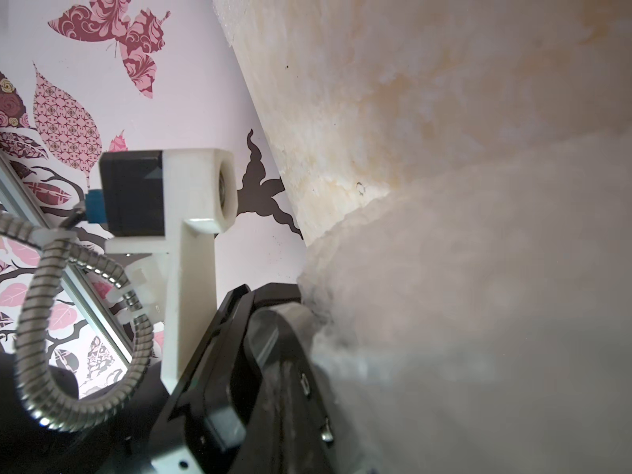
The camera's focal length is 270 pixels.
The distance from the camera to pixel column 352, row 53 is 0.18 m.
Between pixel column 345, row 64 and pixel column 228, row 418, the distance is 0.21 m.
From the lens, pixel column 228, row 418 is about 0.08 m away.
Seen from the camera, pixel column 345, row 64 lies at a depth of 0.20 m.
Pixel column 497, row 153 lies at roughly 0.13 m from the camera.
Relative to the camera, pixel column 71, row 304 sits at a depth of 0.46 m.
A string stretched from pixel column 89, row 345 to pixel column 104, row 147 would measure 0.37 m.
